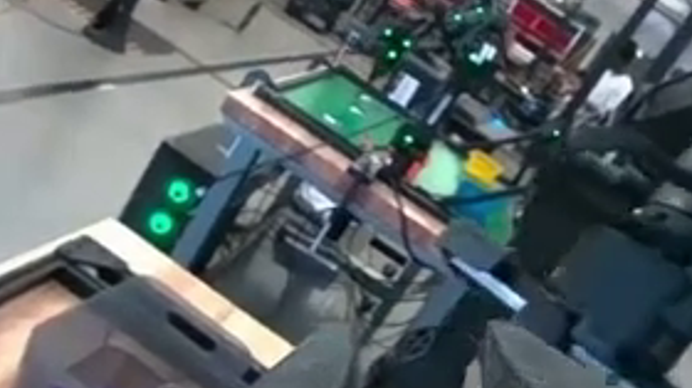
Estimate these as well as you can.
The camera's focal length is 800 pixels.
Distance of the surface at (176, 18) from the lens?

17.5 ft

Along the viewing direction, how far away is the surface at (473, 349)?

2.4 ft

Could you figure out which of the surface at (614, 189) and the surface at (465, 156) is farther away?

The surface at (465, 156)

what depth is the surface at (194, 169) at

7.5 ft

